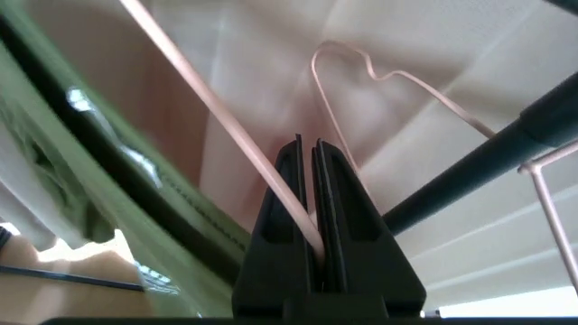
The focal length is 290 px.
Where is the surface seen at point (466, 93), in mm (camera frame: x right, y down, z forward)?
(240, -96, 390)

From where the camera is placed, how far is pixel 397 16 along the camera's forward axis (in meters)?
0.31

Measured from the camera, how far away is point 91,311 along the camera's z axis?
0.84 m

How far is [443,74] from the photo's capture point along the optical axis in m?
0.37

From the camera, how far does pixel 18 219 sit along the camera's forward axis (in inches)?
29.52

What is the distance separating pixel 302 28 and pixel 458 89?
0.746ft

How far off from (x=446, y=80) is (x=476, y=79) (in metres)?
0.04

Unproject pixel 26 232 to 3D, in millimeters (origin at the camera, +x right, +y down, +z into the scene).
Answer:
(-732, 190, 805)

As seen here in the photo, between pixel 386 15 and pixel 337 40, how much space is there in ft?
0.18

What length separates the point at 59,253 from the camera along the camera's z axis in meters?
0.88

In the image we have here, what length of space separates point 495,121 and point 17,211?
3.414 feet

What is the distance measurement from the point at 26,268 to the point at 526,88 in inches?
48.19

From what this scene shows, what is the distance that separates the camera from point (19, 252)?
0.84m

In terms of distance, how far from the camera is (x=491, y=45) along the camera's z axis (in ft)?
1.09

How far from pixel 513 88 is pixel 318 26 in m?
0.28

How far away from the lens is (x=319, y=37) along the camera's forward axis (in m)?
0.33

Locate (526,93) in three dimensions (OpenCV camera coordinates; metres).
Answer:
(0.316, -0.095, 0.383)

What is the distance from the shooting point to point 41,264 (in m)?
0.85
